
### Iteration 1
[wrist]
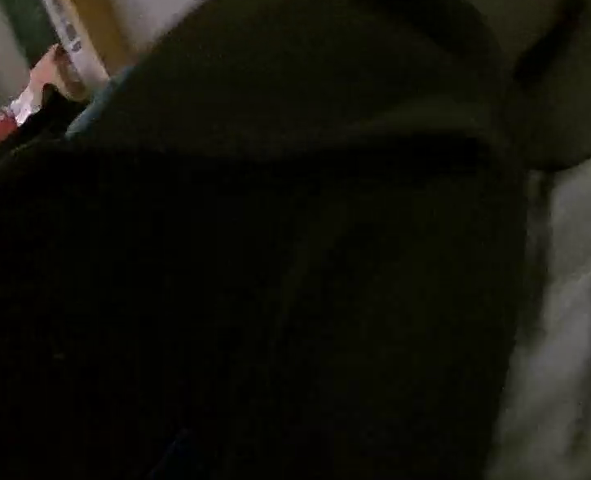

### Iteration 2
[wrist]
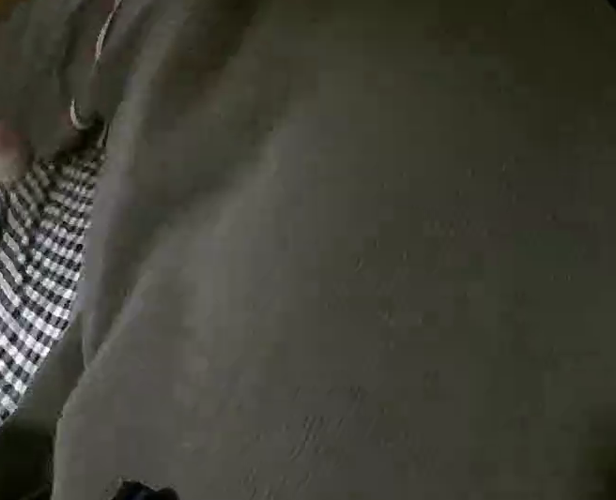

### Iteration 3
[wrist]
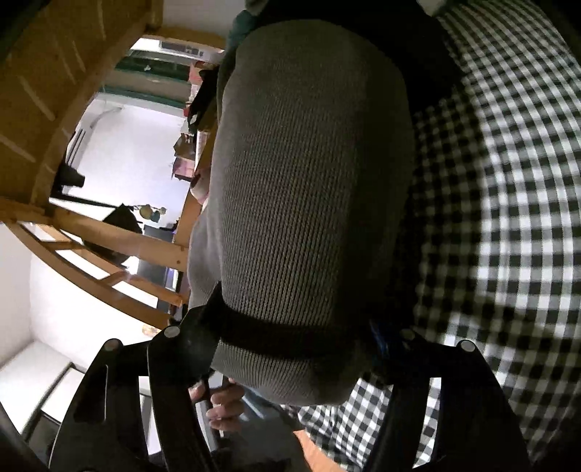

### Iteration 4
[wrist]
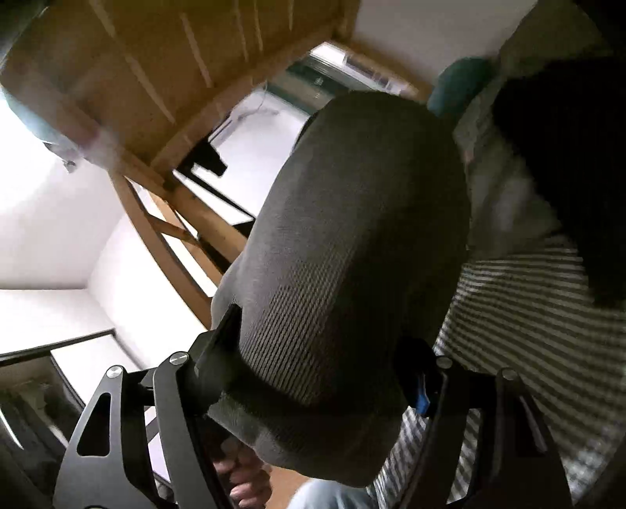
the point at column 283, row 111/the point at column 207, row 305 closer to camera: The point at column 207, row 305
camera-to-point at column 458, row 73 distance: 47.9cm
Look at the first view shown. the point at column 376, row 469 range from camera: 16.1cm
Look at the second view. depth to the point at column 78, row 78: 50.1cm
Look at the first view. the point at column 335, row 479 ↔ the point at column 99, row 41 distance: 119.5cm
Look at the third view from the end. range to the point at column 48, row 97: 53.6cm
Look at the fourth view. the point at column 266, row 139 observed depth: 211.0cm
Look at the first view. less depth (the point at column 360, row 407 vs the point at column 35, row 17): The point at column 360, row 407
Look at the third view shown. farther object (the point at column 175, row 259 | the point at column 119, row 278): The point at column 175, row 259
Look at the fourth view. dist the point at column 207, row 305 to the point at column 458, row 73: 94.8cm
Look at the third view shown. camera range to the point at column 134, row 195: 175.3cm
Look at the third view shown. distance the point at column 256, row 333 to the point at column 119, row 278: 76.5cm
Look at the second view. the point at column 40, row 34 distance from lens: 55.6cm
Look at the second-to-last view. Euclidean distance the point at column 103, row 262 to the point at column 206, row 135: 73.5cm
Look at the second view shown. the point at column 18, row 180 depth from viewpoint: 57.8cm
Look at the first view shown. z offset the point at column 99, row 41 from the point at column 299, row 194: 89.3cm
